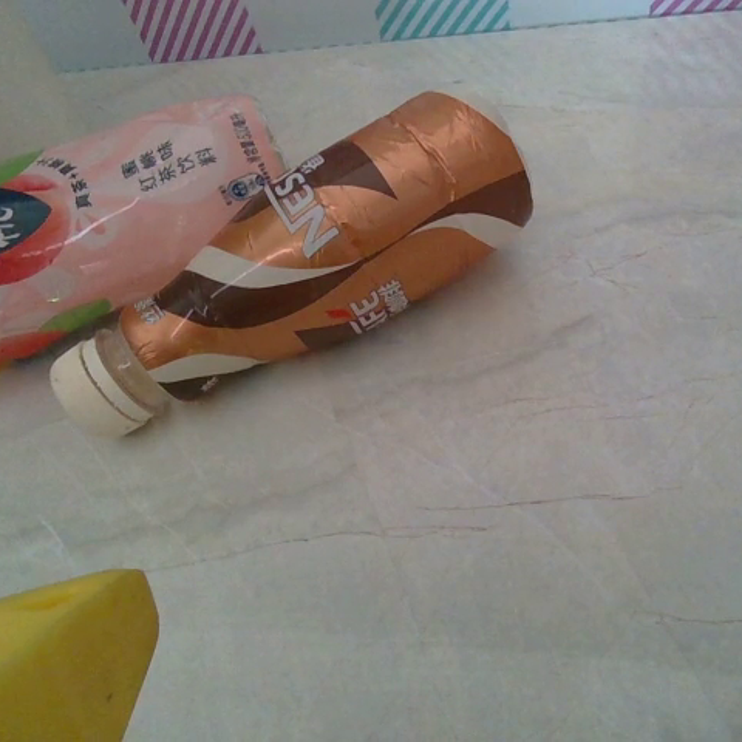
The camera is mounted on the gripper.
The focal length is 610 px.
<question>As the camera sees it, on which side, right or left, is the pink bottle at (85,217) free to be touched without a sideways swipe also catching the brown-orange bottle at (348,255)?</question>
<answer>left</answer>
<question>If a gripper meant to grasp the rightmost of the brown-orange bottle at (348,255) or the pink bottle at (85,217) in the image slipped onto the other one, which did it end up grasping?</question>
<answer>the pink bottle</answer>
